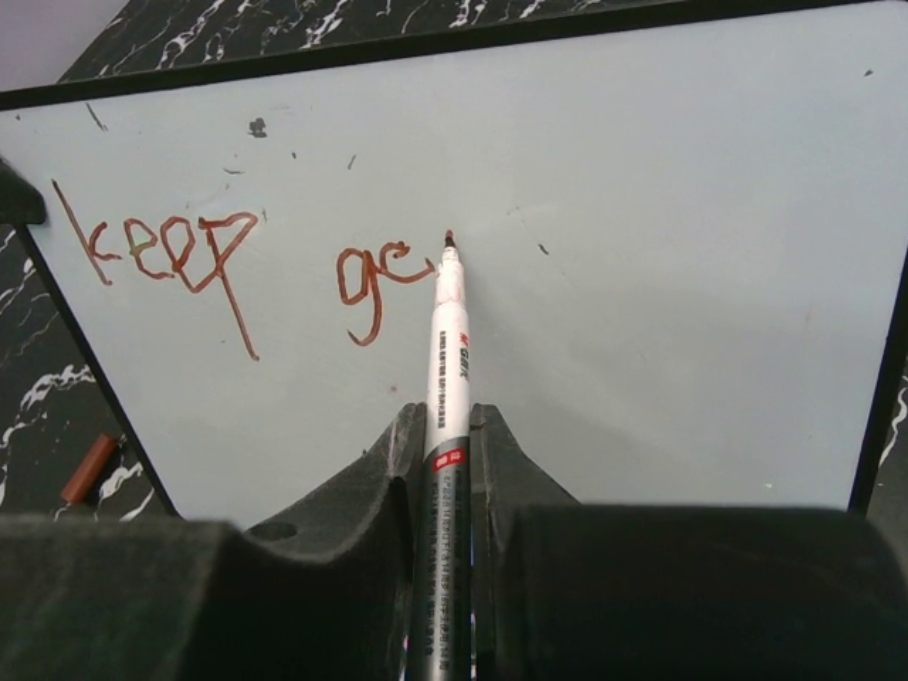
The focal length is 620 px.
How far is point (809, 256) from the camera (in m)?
0.16
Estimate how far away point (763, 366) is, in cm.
18.1
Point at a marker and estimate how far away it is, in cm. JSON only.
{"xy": [440, 630], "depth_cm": 9.1}
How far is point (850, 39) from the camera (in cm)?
13.6
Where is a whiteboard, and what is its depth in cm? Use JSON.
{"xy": [666, 170], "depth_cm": 16.0}
